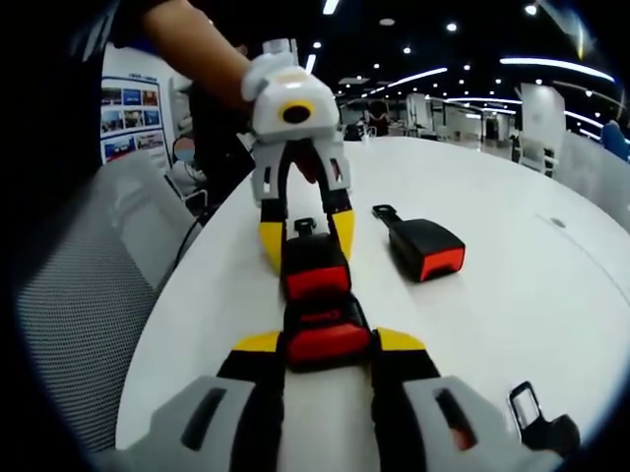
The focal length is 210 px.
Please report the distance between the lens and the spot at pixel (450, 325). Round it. 5 inches from the camera.
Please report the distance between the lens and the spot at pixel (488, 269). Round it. 6 inches from the camera.
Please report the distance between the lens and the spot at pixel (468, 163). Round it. 21 inches from the camera.
